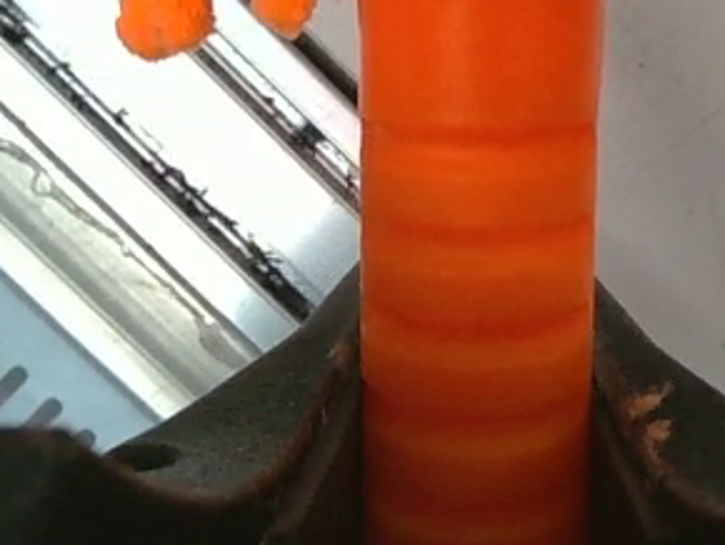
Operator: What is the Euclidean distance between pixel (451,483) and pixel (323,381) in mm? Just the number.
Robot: 16
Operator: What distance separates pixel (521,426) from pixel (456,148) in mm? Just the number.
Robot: 27
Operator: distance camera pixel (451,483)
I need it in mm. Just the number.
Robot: 97
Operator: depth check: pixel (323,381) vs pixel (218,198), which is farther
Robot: pixel (218,198)
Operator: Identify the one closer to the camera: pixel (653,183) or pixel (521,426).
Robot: pixel (521,426)
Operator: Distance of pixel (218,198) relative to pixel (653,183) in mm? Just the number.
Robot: 111
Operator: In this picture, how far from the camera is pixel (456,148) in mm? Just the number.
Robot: 90
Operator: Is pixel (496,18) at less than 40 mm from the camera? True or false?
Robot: false
